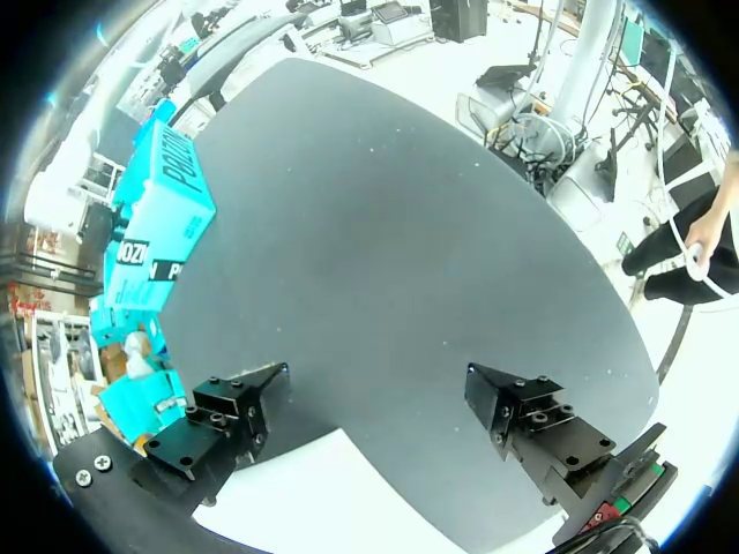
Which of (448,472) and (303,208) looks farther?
(303,208)

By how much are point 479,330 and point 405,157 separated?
23.9 centimetres

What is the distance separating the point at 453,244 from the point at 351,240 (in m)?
0.123

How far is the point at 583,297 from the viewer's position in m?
0.221

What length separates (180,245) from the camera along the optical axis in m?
0.348

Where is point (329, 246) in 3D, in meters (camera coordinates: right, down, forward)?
(-0.059, -0.047, 0.305)

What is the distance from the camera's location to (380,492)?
22.9 cm

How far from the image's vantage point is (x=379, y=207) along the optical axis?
0.972 feet

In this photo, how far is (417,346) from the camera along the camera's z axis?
262mm

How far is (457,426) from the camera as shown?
0.237 meters

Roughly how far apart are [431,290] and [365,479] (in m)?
0.255

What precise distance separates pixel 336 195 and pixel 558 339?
33.7cm

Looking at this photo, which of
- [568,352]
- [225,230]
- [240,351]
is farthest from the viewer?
[225,230]

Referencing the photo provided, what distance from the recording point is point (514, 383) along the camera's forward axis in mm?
76

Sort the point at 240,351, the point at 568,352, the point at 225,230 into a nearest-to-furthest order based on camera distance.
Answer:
the point at 568,352, the point at 240,351, the point at 225,230

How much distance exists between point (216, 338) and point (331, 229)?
265mm

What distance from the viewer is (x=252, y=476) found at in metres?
0.272

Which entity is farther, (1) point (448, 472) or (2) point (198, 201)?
(2) point (198, 201)

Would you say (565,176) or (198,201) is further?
(565,176)

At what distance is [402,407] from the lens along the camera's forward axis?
255 mm

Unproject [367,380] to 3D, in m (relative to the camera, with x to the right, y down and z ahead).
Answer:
(-0.010, 0.113, 0.270)

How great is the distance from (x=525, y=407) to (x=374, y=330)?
221mm

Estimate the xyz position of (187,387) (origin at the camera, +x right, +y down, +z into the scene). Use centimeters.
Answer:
(-37.7, 20.7, 34.6)
